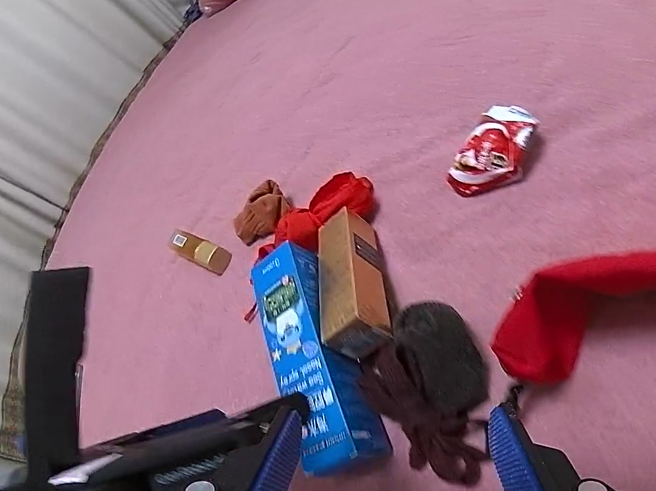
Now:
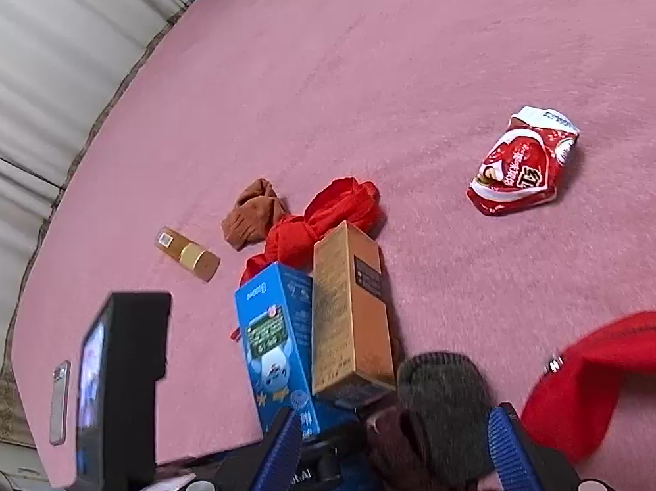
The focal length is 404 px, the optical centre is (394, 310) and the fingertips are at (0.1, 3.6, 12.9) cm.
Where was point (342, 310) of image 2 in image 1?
[345, 272]
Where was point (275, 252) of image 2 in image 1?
[285, 236]
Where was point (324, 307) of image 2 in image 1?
[329, 274]
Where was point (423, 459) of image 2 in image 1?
[417, 386]
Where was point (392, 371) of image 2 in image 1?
[389, 322]
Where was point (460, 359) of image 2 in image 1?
[445, 307]
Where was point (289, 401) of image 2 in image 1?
[301, 353]
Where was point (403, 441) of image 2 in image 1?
[399, 369]
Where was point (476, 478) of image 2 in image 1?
[465, 408]
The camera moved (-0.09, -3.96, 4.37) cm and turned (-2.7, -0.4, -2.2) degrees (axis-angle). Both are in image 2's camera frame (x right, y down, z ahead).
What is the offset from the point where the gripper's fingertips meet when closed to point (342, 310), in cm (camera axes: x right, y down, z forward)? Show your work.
Same point in image 1: (345, 272)
Lens distortion: small
Without the rotation = (345, 272) rotated by (2.7, 0.4, 2.2) degrees = (349, 251)
Disparity in y = 251 - 310 = -59 px
Pixels from centre = 251 - 310 = -59 px
Depth = (focal length · move down - pixels from centre · move ahead) / disparity = (404 · (-3.96) - (-59) · 4.37) / (-59) = (-1599.84 - (-257.83)) / (-59) = -1342.01 / (-59) = 22.7 cm
Right of the camera = (x - centre x) · depth / focal length = (342 - 394) · 22.7 / 404 = -2.9 cm
Down from the camera = (y - centre y) · depth / focal length = (310 - 310) · 22.7 / 404 = 0.0 cm
Offset = (right, down, depth) - fingertips = (-2.9, 0.0, 22.7) - (0.1, 3.6, 12.9) = (-3.0, -3.6, 9.8) cm
Between the fingers? no
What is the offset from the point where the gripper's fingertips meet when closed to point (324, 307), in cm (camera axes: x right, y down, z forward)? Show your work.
Same point in image 1: (329, 274)
Lens distortion: small
Without the rotation = (329, 274) rotated by (2.7, 0.4, 2.2) degrees = (333, 252)
Disparity in y = 252 - 307 = -55 px
Pixels from centre = 252 - 310 = -58 px
Depth = (focal length · move down - pixels from centre · move ahead) / disparity = (404 · (-3.96) - (-58) · 4.37) / (-55) = (-1599.84 - (-253.46)) / (-55) = -1346.38 / (-55) = 24.5 cm
Right of the camera = (x - centre x) · depth / focal length = (324 - 394) · 24.5 / 404 = -4.2 cm
Down from the camera = (y - centre y) · depth / focal length = (307 - 310) · 24.5 / 404 = -0.2 cm
Offset = (right, down, depth) - fingertips = (-4.2, -0.2, 24.5) - (0.1, 3.6, 12.9) = (-4.3, -3.8, 11.6) cm
Between the fingers? no
